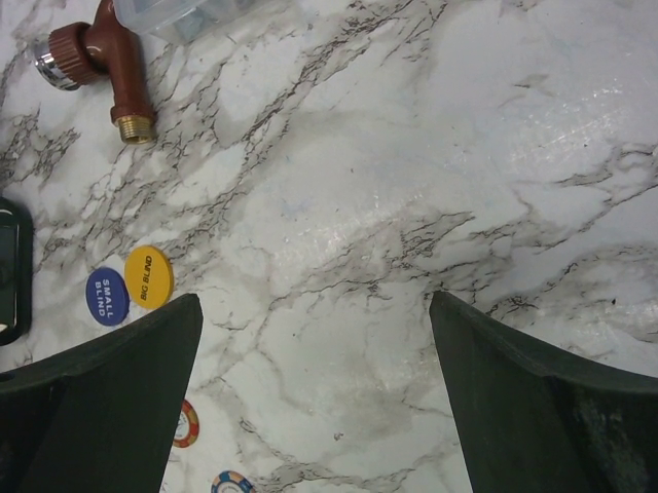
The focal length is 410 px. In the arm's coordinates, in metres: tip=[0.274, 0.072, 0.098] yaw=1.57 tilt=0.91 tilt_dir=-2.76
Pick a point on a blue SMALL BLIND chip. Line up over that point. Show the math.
Blue SMALL BLIND chip: pixel (108, 302)
Spot straight below the gripper: (386, 276)
Gap right in the picture: about -0.229 m
Gap up in the picture: about -0.030 m
Picture right, in the arm's axes = (cos(yaw), sin(yaw)) = (cos(1.57), sin(1.57)) = (0.001, 1.000)
Picture up, in the arm's axes = (-sin(yaw), cos(yaw)) = (-1.000, 0.001)
Move = gap right * picture right + gap up * picture up = -0.229 * (0.001, 1.000) + (-0.030) * (-1.000, 0.001) = (0.030, -0.229) m
Goal = tip + move = (0.274, 0.072) + (0.030, -0.229) = (0.304, -0.157) m
Distance to move = sqrt(0.030^2 + (-0.229)^2) = 0.231 m
Lined up before the move (within 0.02 m)? 0.231 >= 0.02, so no
